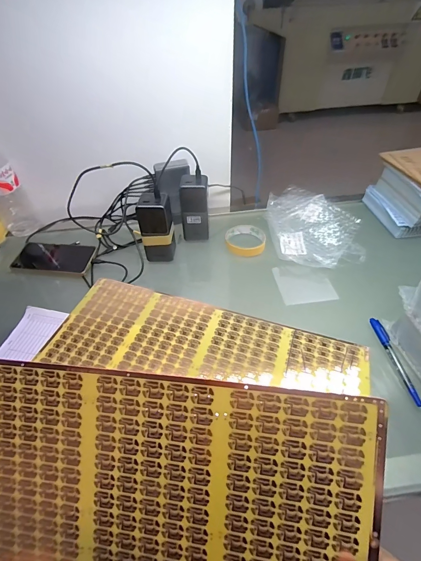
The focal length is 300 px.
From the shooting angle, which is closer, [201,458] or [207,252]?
[201,458]

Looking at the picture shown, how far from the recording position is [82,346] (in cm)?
46.2

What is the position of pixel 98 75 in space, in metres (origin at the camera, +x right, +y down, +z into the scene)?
(-0.351, -0.642, 0.952)

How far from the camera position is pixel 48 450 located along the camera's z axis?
0.270 metres

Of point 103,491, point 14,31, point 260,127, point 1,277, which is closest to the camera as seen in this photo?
point 103,491

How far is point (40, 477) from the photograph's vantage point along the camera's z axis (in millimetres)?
272

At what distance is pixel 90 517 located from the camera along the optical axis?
0.267 m

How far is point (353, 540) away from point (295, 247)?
1.552ft

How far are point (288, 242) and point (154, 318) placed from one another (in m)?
0.314

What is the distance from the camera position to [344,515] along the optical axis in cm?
23.1

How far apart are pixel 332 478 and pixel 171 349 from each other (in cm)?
27.6

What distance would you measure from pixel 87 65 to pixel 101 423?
1.047m

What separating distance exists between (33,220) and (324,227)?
0.616 m

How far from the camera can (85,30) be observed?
0.842 metres

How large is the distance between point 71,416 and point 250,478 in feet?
0.526

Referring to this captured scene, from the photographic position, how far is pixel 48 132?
0.889 m

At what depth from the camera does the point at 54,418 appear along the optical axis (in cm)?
26.8

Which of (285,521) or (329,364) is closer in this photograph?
(285,521)

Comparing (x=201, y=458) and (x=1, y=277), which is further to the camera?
(x=1, y=277)

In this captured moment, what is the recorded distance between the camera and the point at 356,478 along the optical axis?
0.229 m

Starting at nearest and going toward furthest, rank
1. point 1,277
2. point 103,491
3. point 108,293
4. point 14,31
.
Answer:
point 103,491
point 108,293
point 1,277
point 14,31

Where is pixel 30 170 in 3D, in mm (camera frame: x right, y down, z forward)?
(-541, -332, 915)

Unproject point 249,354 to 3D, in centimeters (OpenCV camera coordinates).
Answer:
(5.8, 11.0, 45.1)
